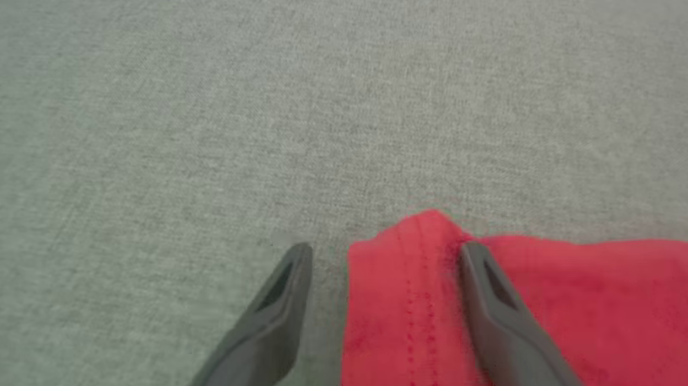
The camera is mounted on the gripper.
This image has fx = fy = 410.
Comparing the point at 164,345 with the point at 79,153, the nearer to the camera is the point at 164,345.
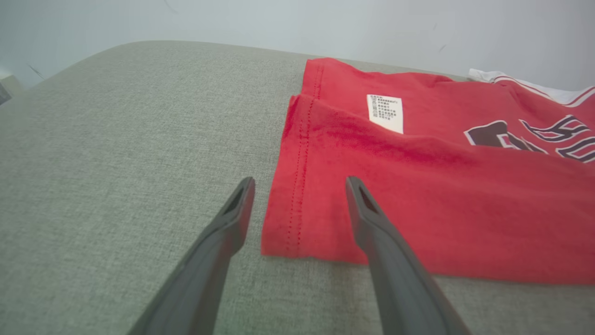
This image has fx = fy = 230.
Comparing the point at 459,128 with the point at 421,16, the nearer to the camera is the point at 459,128.
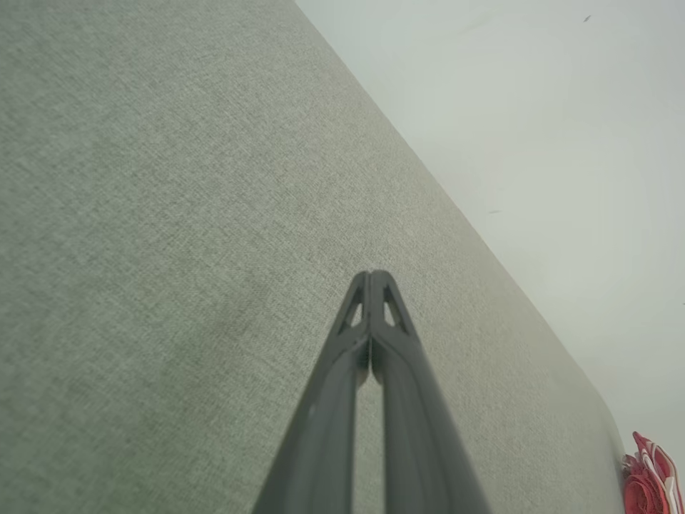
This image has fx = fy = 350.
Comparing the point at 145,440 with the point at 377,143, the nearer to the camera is the point at 145,440.
